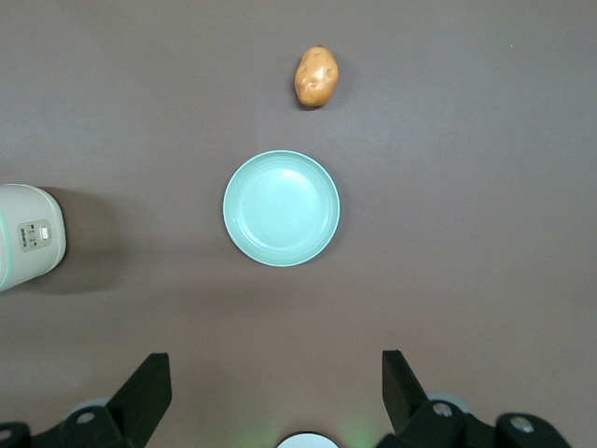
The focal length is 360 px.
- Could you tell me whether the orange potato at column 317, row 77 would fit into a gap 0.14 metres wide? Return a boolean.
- True
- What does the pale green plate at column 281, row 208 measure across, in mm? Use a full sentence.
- Side to side, the width of the pale green plate at column 281, row 208 is about 198 millimetres.
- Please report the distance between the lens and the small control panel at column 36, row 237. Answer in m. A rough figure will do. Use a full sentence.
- The small control panel at column 36, row 237 has a depth from the camera of 0.55 metres.
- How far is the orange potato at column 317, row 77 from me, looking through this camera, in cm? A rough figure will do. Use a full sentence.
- The range from the camera to the orange potato at column 317, row 77 is 55 centimetres.
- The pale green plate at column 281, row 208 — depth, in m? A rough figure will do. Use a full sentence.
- The z-distance from the camera to the pale green plate at column 281, row 208 is 0.62 metres.
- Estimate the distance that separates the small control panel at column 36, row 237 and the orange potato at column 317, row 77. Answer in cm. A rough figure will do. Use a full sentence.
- Between the small control panel at column 36, row 237 and the orange potato at column 317, row 77, the distance is 50 centimetres.
